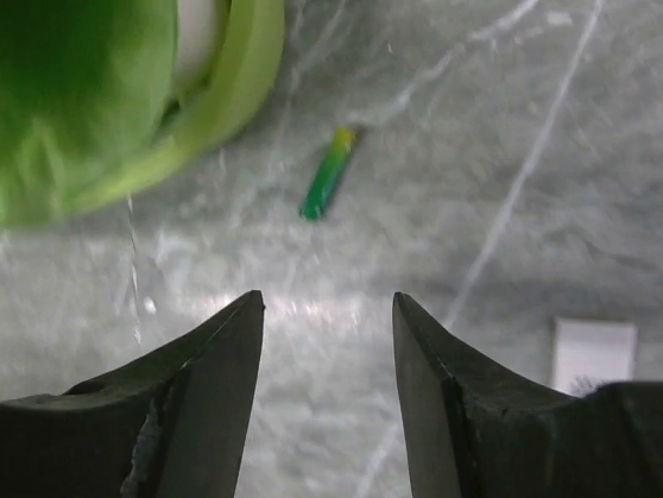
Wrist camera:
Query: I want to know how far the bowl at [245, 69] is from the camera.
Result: 144 mm or so.
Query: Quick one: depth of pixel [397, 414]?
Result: Roughly 220 mm.
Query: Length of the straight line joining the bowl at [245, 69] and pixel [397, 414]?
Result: 164 mm or so.
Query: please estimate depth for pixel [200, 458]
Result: About 88 mm from the camera.
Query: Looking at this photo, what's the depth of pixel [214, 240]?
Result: It's roughly 233 mm from the lens.
